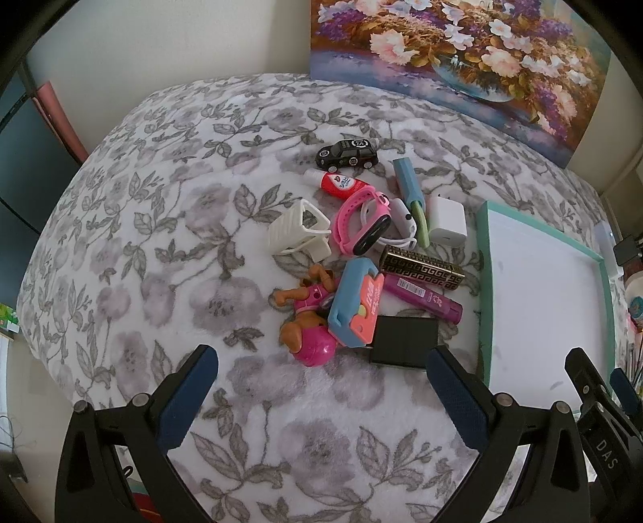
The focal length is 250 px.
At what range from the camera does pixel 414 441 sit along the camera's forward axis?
0.543 ft

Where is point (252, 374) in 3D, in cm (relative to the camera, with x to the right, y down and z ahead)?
(-5.7, 8.2, 19.1)

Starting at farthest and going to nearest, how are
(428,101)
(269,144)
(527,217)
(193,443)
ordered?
(428,101) > (269,144) > (527,217) > (193,443)

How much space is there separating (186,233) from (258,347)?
0.500ft

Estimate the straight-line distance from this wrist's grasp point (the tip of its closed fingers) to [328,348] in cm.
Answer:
4.4

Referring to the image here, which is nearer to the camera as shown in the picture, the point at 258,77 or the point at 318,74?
the point at 318,74

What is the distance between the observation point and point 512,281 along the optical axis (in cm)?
21.4

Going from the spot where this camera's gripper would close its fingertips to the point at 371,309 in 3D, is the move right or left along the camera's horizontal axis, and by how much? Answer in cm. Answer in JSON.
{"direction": "right", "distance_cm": 3.8}

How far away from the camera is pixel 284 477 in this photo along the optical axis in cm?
15.5

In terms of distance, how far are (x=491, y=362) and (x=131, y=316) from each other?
0.351m

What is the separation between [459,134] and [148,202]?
481mm

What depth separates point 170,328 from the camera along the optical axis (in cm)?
20.4

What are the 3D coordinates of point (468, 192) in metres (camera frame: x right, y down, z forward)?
(0.189, -0.106, 0.260)

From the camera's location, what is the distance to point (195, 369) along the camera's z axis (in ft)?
0.278

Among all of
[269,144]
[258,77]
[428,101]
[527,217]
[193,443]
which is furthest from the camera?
[258,77]

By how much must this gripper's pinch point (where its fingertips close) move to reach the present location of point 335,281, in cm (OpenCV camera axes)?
(1.3, -3.0, 7.5)

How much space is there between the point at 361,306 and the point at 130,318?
239mm

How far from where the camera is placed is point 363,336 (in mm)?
162

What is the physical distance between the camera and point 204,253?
0.767 ft

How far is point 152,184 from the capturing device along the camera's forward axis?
0.279m

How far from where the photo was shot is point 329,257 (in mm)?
231

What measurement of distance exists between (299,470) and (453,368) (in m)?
0.161

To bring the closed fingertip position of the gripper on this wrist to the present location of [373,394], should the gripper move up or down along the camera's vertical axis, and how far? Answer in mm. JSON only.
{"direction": "down", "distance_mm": 63}

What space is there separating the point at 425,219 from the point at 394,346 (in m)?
0.135

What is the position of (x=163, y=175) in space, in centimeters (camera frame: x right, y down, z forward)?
(-22.9, -14.7, 28.4)

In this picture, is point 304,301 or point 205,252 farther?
point 205,252

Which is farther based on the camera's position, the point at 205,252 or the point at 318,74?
the point at 318,74
